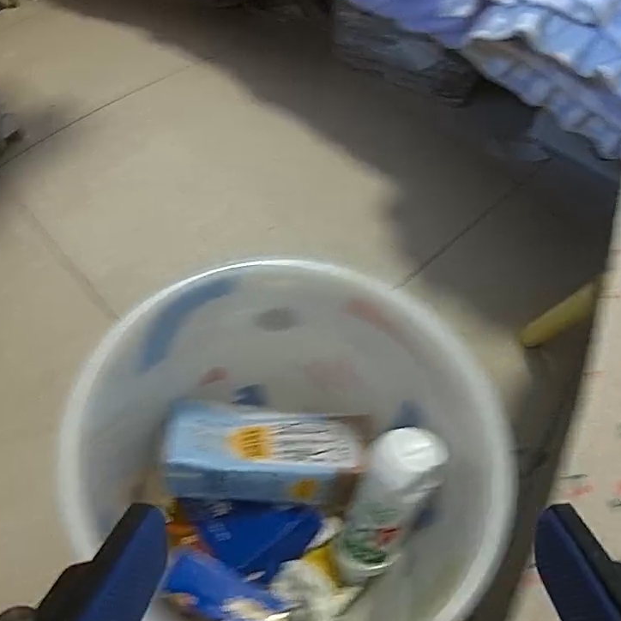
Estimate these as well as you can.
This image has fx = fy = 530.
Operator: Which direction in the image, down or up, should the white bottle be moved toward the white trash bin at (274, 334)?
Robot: up
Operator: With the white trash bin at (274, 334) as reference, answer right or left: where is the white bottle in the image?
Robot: right
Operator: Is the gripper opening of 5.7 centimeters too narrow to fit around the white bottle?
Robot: no
